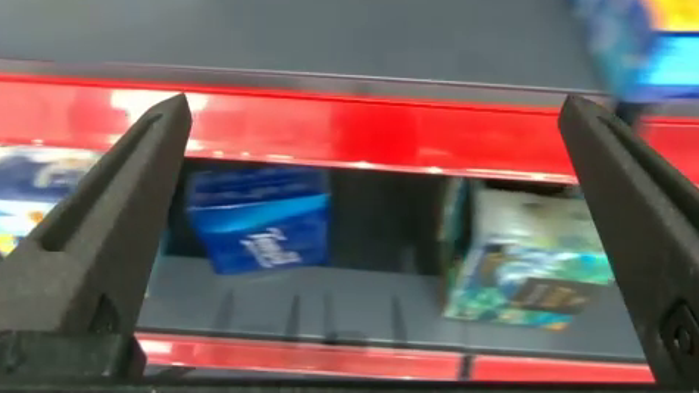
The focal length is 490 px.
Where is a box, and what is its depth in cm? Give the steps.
Pixel: (256, 208)
Edges: (192, 225), (327, 213)
Span in pixels = √((327 - 192)² + (225 - 213)²) = 136 px
Real span ≈ 14.1 cm
Distance = focal length × real span / span in pixels = 490 × 14.1 / 136 = 50.8 cm
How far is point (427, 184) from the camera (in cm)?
67.4
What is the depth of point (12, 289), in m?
0.07
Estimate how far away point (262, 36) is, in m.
0.27
